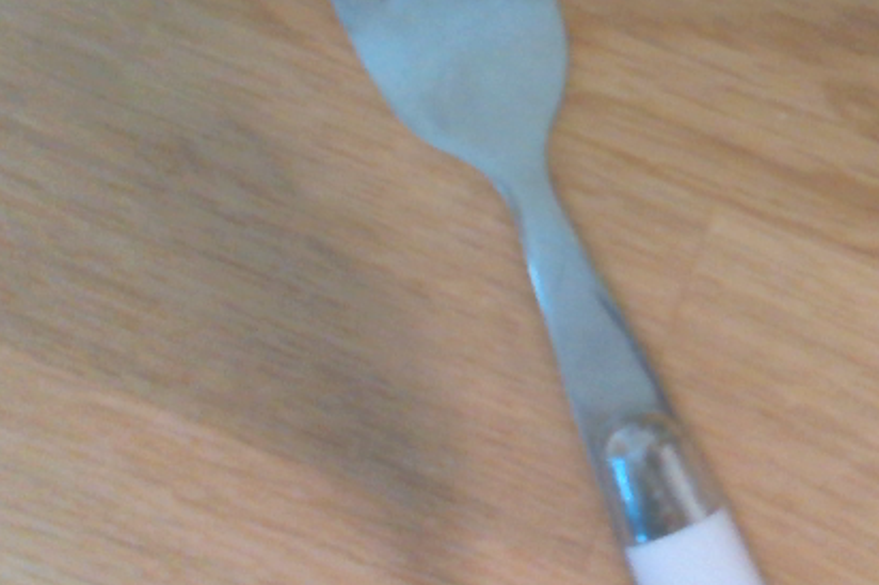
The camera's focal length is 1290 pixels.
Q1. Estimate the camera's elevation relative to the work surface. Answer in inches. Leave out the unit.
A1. 6.4

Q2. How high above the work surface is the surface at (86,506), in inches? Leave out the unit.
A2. 0.0

